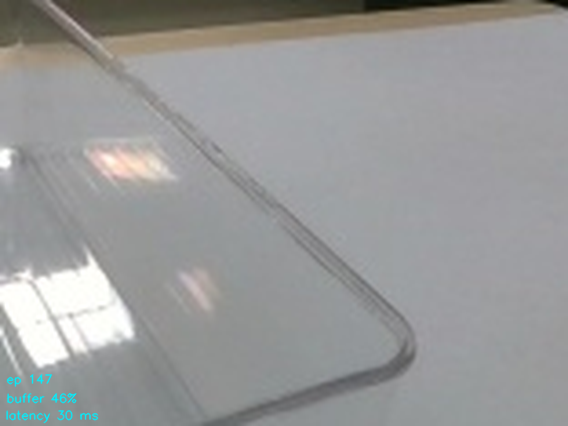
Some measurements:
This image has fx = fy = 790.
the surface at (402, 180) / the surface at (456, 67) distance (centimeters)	17.6
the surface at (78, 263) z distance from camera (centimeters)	27.0
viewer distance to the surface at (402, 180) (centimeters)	35.6
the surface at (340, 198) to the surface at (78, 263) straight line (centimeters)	11.8
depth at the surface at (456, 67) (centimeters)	50.4
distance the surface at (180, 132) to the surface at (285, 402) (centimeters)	9.3
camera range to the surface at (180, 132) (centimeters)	19.2
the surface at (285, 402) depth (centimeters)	11.6
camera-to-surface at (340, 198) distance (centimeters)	33.5
